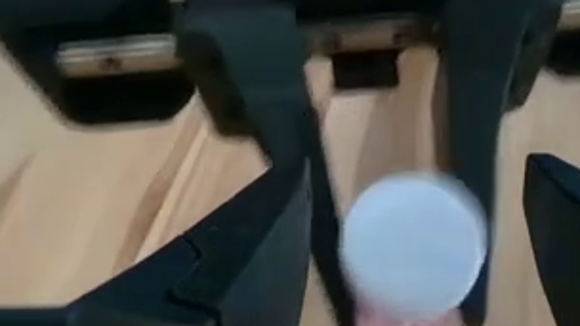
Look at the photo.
### Planning a pinch grasp: is the white cap near x=414, y=235 narrower than the 4 centimetres finger gap? Write 1 for yes and 0 for no.
1

